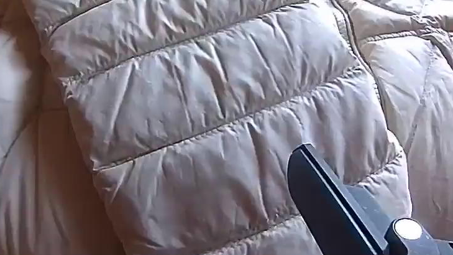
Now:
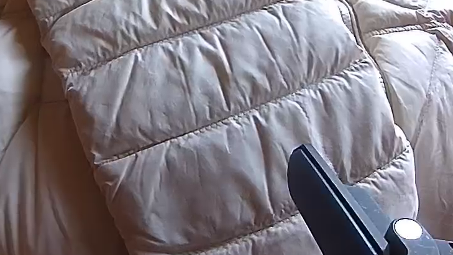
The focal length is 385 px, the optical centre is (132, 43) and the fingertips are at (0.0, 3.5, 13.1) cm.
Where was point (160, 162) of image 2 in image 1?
[156, 169]
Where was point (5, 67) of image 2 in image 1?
[6, 75]
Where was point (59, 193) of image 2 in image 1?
[58, 198]
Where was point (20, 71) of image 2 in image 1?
[20, 80]
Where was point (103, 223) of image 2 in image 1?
[102, 228]
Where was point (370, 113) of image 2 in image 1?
[363, 120]
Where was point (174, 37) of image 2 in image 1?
[170, 46]
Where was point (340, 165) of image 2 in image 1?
[334, 169]
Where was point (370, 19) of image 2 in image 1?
[365, 26]
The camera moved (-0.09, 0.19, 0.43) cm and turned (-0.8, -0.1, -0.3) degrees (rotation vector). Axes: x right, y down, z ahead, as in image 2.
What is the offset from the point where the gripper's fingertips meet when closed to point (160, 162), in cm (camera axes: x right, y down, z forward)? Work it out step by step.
Same point in image 1: (156, 169)
Lens distortion: small
With the camera's turn undone = (156, 169) rotated by (0.8, 0.1, 0.3) degrees = (156, 163)
Disparity in x = 156 − 160 = -4 px, too small to triangulate
Estimated depth ≈ 14.8 cm
Right of the camera ≈ 1.1 cm
Down from the camera ≈ 4.8 cm
Offset = (right, down, depth) − fingertips = (1.1, 4.8, 14.8) − (0.0, 3.5, 13.1) = (1.1, 1.3, 1.7) cm
Would closing now pinch that exact spot? maybe
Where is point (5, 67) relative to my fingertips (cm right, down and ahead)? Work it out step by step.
Same point in image 1: (6, 75)
Lens distortion: small
With the camera's turn undone = (6, 75) rotated by (0.8, 0.1, 0.3) degrees = (7, 69)
Disparity in x = 7 − 5 = 2 px, too small to triangulate
Estimated depth ≈ 19.7 cm
Right of the camera ≈ -6.7 cm
Down from the camera ≈ 1.3 cm
Offset = (right, down, depth) − fingertips = (-6.7, 1.3, 19.7) − (0.0, 3.5, 13.1) = (-6.7, -2.2, 6.6) cm
Would closing now pinch that exact spot? no
